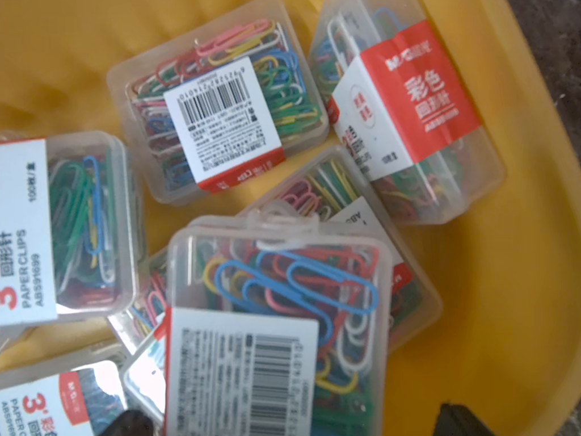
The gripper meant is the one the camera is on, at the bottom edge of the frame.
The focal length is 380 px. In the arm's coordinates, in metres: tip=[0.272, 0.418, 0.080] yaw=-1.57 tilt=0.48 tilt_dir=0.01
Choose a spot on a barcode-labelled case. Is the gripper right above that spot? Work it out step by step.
Barcode-labelled case: pixel (274, 343)
Where the gripper would land: (295, 427)
Gap right in the picture ≈ -0.005 m
Gap up in the picture ≈ 0.024 m
Picture right, in the arm's axes = (cos(yaw), sin(yaw)) = (cos(-1.57), sin(-1.57)) = (0.001, -1.000)
Picture up, in the arm's axes = (-sin(yaw), cos(yaw)) = (1.000, 0.001)
Move = gap right × picture right + gap up × picture up = -0.005 × (0.001, -1.000) + 0.024 × (1.000, 0.001) = (0.024, 0.005) m
Goal = tip + move = (0.272, 0.418) + (0.024, 0.005) = (0.296, 0.423) m
Distance to move = √(0.024² + 0.005²) = 0.025 m
Lined up (within 0.02 m)? 0.025 ≥ 0.02, so no
